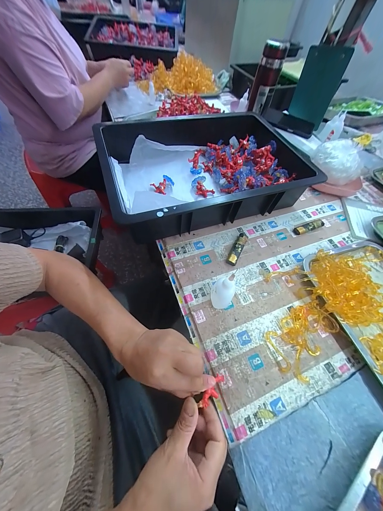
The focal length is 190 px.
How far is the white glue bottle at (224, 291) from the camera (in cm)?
28.9
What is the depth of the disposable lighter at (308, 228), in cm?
43.2
